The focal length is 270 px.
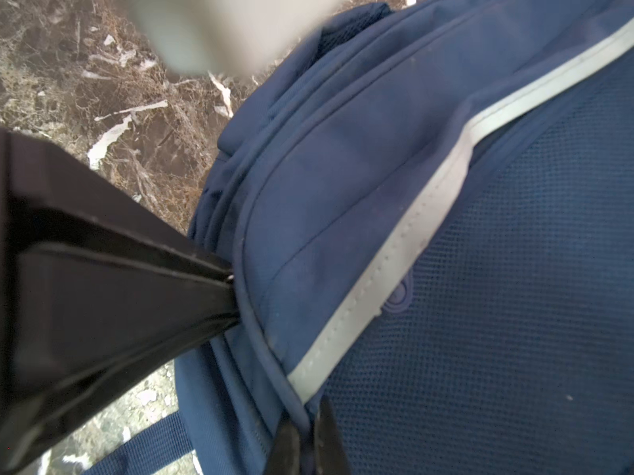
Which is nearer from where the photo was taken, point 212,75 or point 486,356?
point 486,356

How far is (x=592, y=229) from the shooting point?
0.103 meters

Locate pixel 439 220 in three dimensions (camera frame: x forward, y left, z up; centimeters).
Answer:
(8.3, -3.7, 0.5)

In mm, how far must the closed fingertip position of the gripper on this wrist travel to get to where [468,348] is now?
59

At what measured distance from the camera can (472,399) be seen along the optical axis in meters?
0.093

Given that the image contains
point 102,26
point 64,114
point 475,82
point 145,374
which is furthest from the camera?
point 102,26

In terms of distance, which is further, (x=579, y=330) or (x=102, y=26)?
(x=102, y=26)

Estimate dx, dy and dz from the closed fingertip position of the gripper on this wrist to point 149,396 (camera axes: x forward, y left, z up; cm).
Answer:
(6.9, 10.2, -4.4)

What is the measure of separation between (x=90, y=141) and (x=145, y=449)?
0.205m

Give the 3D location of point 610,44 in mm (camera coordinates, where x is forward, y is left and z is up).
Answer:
(114, -118, 72)

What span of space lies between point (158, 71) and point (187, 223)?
0.423 ft

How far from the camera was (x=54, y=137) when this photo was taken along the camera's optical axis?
0.191 meters

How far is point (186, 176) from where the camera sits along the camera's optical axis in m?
0.201

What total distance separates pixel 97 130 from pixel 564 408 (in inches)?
11.96

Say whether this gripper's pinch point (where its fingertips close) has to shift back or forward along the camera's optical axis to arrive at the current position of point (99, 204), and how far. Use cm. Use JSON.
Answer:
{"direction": "back", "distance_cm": 3.8}

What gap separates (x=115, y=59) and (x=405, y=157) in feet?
0.846

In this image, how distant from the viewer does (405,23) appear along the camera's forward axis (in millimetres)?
119

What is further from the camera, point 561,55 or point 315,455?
point 561,55

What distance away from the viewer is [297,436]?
7.1cm

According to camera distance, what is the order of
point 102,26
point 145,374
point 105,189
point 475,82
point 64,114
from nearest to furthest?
point 105,189, point 145,374, point 475,82, point 64,114, point 102,26

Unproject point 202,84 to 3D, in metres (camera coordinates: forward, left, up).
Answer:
(0.221, 0.098, 0.122)

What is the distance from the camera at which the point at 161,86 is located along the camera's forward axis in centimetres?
21.5

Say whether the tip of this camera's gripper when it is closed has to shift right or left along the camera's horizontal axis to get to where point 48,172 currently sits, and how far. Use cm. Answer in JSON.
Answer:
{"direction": "left", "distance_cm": 4.7}

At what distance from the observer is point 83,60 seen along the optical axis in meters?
0.209

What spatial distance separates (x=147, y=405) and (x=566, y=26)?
28.5 centimetres

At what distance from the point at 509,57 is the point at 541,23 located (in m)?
0.024

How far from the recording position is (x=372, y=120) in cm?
10.0
